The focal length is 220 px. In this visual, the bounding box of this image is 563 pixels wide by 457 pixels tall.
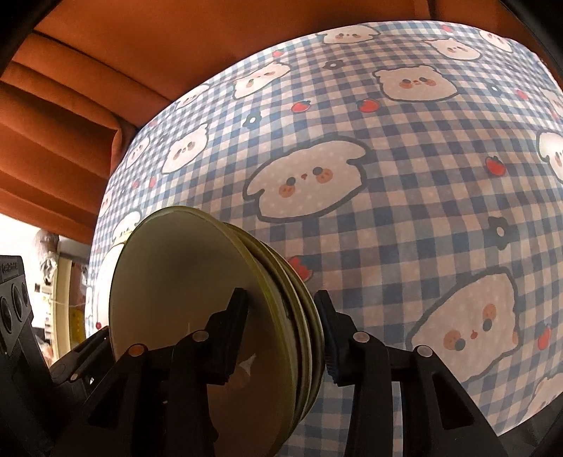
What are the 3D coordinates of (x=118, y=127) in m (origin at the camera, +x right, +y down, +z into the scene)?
(-0.397, -0.282, 0.367)

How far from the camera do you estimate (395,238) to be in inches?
5.59

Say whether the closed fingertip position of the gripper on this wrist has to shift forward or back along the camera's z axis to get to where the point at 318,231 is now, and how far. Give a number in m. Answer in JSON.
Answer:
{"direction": "forward", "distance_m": 0.040}

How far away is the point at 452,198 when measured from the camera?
0.418 ft

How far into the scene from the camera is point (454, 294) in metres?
0.113

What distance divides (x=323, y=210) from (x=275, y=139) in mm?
104

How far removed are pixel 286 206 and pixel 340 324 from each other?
0.413 ft

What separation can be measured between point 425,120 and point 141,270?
26.3 cm

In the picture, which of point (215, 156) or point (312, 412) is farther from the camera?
point (215, 156)

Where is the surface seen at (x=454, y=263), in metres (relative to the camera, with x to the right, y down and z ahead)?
(0.125, 0.016, 0.118)

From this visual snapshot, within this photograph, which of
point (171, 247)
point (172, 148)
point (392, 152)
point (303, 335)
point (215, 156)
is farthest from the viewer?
point (172, 148)

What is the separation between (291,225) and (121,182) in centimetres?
45.7

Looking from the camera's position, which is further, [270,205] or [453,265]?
[270,205]

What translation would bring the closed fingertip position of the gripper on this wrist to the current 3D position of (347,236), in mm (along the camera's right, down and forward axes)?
(49, -40, 29)

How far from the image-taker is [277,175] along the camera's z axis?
200 millimetres

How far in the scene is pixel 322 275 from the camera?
15.9 cm

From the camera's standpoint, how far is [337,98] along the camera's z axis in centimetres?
19.8

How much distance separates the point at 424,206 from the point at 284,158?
0.449 ft

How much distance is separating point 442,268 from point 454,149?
108 mm

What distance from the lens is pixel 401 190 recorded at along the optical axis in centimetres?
14.8

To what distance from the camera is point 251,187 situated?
21.0cm

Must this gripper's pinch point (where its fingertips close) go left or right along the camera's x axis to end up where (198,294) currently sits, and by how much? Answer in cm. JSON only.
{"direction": "left", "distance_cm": 5.2}

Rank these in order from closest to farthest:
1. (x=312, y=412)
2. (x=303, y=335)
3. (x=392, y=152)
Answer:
(x=303, y=335) < (x=312, y=412) < (x=392, y=152)

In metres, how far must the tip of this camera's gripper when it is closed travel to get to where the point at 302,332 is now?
0.055

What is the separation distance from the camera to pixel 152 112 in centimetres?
40.0

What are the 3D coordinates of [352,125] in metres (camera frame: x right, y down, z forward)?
(0.070, -0.113, 0.181)

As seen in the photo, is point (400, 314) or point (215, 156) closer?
point (400, 314)
